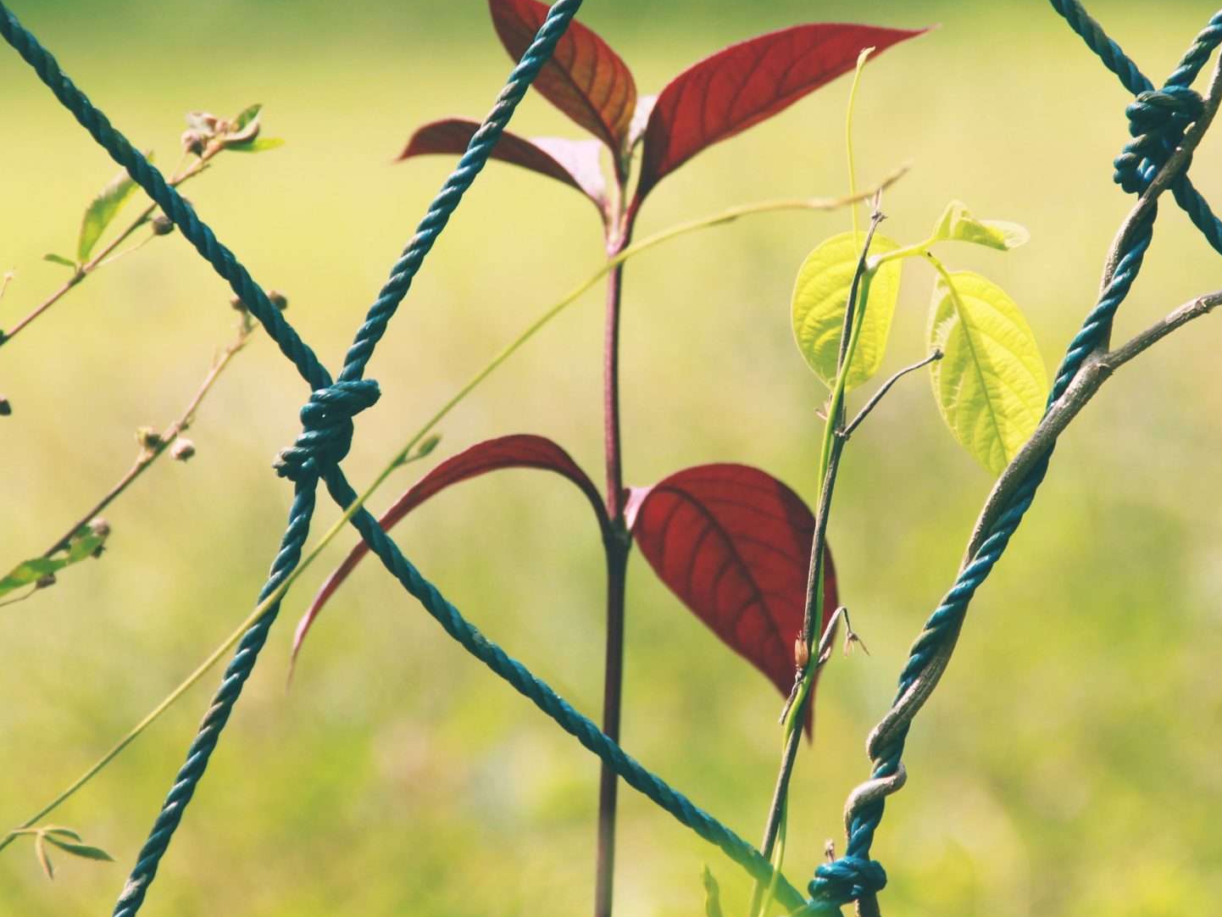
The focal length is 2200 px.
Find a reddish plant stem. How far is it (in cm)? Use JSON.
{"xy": [611, 632], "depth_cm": 36.5}
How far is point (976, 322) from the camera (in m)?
0.334
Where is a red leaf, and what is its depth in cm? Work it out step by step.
Pixel: (451, 478)
Edges: (291, 638), (555, 443)
Span in the image = sqrt((555 - 291)^2 + (638 - 443)^2) = 328 px
Real span: about 5.2 cm
Depth = focal length * real span / span in the image = 2200 * 5.2 / 328 = 34.9 cm
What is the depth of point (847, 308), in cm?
33.0
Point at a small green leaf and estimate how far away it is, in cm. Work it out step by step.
Pixel: (985, 367)
Edges: (963, 269), (1004, 467)
Span in the image = sqrt((1004 - 963)^2 + (467 - 269)^2) = 202 px
Real span: about 3.1 cm
Depth = focal length * real span / span in the image = 2200 * 3.1 / 202 = 33.8 cm
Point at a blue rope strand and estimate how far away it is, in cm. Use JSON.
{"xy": [544, 42], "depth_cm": 32.6}
